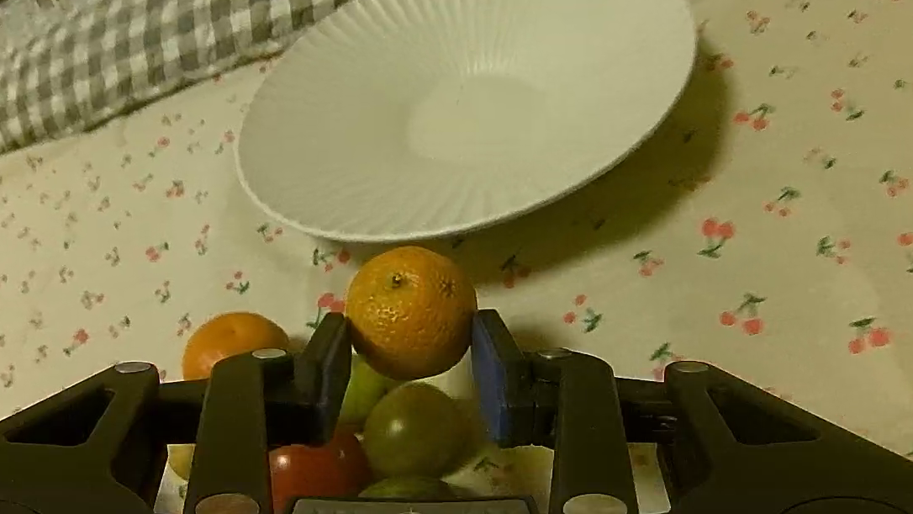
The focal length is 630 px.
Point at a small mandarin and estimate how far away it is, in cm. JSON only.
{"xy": [411, 310], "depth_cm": 13.2}
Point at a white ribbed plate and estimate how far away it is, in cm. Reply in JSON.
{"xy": [471, 98], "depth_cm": 30.8}
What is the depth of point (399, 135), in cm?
30.4
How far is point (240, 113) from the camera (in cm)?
38.2
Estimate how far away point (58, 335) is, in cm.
29.5
